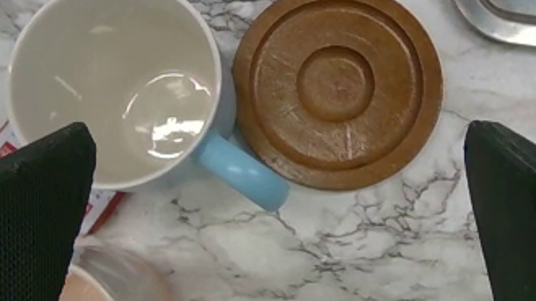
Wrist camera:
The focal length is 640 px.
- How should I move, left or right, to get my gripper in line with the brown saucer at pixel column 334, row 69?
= right
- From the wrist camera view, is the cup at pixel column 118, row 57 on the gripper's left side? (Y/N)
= Y.
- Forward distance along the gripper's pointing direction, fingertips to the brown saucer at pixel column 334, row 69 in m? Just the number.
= 0.129
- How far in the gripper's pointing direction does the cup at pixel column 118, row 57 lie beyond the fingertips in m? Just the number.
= 0.116
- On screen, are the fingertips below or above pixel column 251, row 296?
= Above.
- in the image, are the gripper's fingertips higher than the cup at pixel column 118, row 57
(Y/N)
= N.
